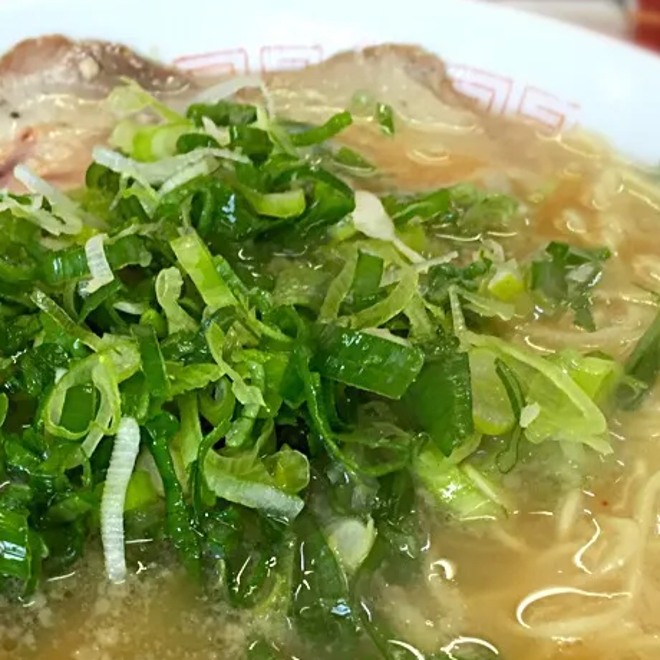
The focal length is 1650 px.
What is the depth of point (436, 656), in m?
0.219
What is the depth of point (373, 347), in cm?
22.2
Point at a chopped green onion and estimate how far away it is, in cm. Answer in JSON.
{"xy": [118, 498], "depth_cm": 22.0}
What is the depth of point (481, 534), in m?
0.234
